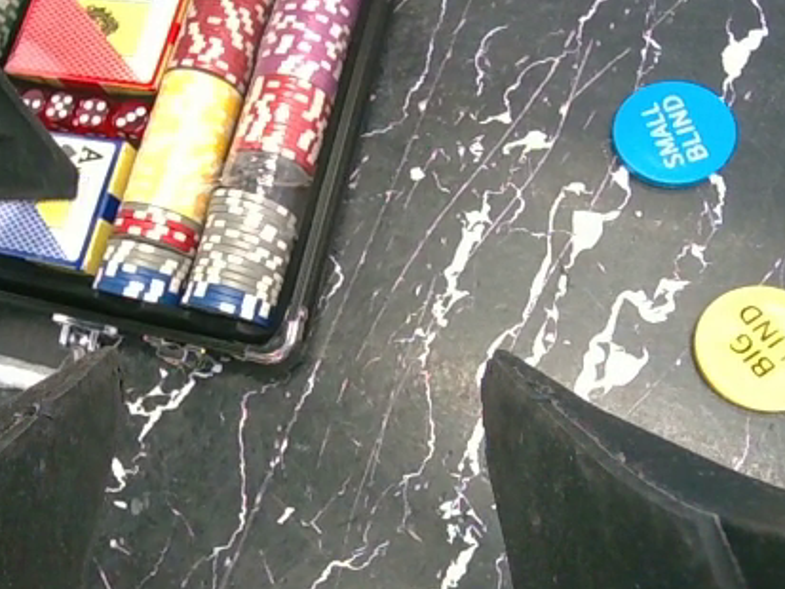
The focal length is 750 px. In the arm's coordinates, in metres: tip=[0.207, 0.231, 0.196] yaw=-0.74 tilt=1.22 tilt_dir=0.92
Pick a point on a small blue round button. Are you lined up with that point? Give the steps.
Small blue round button: pixel (673, 128)
Going straight down, the gripper lands at: (404, 459)
Error right in the image ≈ 0.125 m
Error up in the image ≈ 0.137 m
Image right, in the arm's axes = (cos(yaw), sin(yaw)) = (cos(-0.74), sin(-0.74)) = (0.738, -0.674)
Image up, in the arm's axes = (-sin(yaw), cos(yaw)) = (0.674, 0.738)
Move = error right × image right + error up × image up = 0.125 × (0.738, -0.674) + 0.137 × (0.674, 0.738) = (0.185, 0.017) m
New position = tip + move = (0.207, 0.231) + (0.185, 0.017) = (0.392, 0.248) m
Length of the move = √(0.185² + 0.017²) = 0.186 m
Lined up (within 0.02 m)? 0.186 ≥ 0.02, so no
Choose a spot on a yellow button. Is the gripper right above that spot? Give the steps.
Yellow button: pixel (763, 342)
Going straight down, the gripper lands at: (404, 459)
Error right in the image ≈ 0.144 m
Error up in the image ≈ 0.041 m
Image right, in the arm's axes = (cos(yaw), sin(yaw)) = (cos(-0.74), sin(-0.74)) = (0.738, -0.674)
Image up, in the arm's axes = (-sin(yaw), cos(yaw)) = (0.674, 0.738)
Move = error right × image right + error up × image up = 0.144 × (0.738, -0.674) + 0.041 × (0.674, 0.738) = (0.134, -0.067) m
New position = tip + move = (0.207, 0.231) + (0.134, -0.067) = (0.341, 0.164) m
Length of the move = √(0.134² + (-0.067)²) = 0.150 m
Lined up (within 0.02 m)? 0.150 ≥ 0.02, so no
